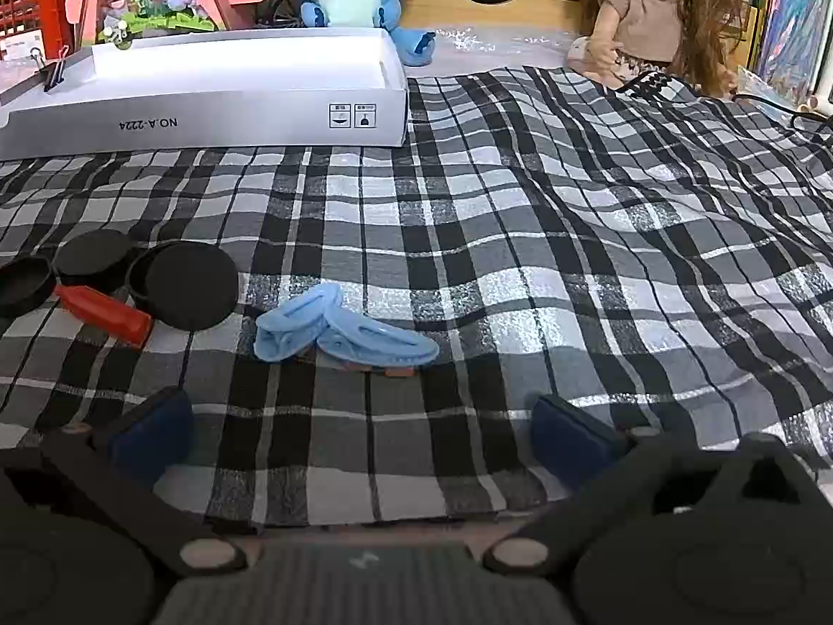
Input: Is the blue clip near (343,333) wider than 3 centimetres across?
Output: Nope
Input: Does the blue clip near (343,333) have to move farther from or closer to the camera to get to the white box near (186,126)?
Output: Farther
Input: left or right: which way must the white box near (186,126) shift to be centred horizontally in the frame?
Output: Right
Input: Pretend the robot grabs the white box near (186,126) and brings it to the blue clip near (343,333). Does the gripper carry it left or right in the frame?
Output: Right
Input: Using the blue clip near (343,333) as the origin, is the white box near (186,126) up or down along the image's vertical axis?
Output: Up
